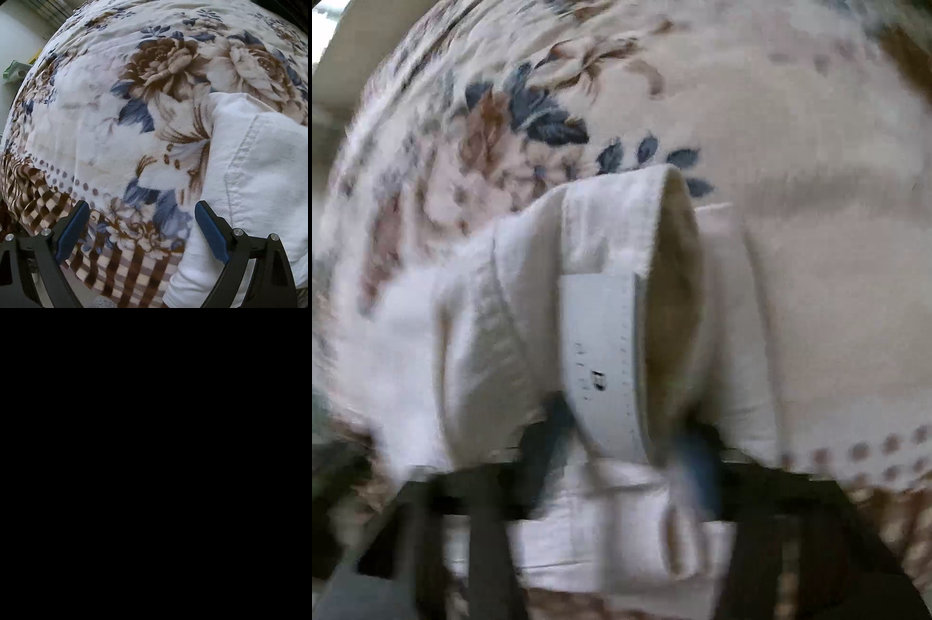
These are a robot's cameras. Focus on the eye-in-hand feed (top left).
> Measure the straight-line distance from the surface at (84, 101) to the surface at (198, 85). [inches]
~7.0 in.
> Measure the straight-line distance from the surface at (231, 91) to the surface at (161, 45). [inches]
~5.6 in.
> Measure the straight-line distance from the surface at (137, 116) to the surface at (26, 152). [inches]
~11.1 in.
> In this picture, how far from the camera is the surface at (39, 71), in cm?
~32.0 cm.
